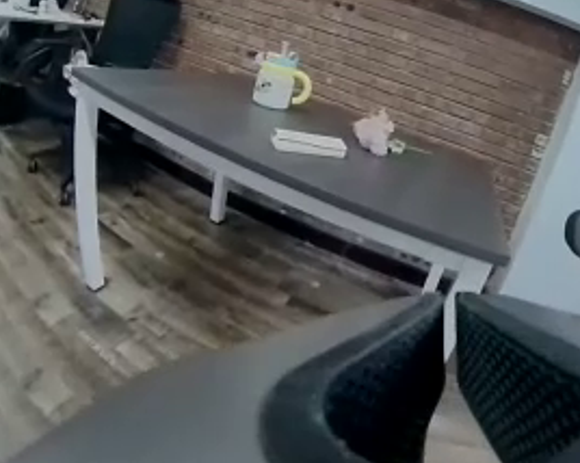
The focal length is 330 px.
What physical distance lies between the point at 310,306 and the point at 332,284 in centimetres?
18.0

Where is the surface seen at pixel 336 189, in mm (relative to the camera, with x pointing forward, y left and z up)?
(597, -80, 74)

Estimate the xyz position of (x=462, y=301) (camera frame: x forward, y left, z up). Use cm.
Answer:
(9.9, -5.3, -2.6)

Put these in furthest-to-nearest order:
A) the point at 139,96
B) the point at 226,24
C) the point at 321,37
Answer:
the point at 226,24 > the point at 321,37 > the point at 139,96

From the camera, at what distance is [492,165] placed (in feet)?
3.955

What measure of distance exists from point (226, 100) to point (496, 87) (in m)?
1.055

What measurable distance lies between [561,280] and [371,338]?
1436 mm

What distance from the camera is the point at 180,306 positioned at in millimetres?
1318

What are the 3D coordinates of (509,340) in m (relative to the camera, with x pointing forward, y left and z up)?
(0.073, -0.053, -0.032)

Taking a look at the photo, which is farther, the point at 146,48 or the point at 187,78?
the point at 146,48

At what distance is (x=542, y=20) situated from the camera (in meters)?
0.853

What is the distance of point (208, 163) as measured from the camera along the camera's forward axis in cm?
71.0

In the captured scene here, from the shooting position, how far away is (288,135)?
722mm

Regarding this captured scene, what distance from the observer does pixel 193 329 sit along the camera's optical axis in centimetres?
123.9

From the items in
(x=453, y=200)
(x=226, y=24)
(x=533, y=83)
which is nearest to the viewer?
(x=453, y=200)

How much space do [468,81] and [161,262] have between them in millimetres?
1503

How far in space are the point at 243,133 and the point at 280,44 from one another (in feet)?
3.222

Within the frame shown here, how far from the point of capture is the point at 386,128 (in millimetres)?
812

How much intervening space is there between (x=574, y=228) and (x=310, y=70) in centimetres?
154.6

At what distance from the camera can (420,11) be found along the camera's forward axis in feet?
3.619

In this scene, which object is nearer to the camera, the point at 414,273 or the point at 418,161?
the point at 418,161

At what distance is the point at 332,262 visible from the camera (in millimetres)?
1688
